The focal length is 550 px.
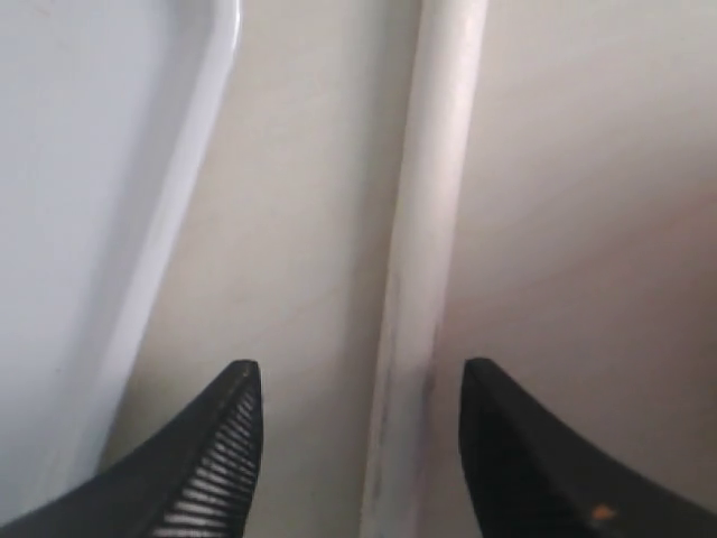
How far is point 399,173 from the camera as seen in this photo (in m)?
0.137

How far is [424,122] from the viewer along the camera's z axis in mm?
135

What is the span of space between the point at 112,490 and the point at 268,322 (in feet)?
0.241

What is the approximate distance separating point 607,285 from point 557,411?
0.034m

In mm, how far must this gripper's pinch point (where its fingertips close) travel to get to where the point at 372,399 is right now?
24

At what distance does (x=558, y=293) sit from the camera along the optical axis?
0.449ft

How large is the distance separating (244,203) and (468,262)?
0.191 ft

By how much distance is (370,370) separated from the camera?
0.142 metres

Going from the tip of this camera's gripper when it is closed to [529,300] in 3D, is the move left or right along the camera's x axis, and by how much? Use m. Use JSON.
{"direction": "right", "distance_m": 0.041}

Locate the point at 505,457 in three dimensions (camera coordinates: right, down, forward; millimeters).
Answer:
(24, 34, 90)

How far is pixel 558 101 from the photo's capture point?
0.133m

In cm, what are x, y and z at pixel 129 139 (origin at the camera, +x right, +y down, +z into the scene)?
(-5.6, -2.7, 13.8)

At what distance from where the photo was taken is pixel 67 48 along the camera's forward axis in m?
0.137

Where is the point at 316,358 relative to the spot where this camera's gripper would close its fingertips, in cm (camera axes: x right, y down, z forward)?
(-1.2, -0.5, 2.3)

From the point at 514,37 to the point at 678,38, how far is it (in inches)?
1.47

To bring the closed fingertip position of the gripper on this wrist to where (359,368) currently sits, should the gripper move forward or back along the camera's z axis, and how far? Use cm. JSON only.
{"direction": "forward", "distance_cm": 2.2}

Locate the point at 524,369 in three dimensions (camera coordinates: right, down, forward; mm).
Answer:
(42, 30, 139)

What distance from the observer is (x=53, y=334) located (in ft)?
0.474

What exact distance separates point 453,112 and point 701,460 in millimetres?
107

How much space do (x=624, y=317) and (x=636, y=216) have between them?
25 mm

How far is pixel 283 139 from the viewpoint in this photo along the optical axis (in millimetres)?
138

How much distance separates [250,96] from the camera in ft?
0.450
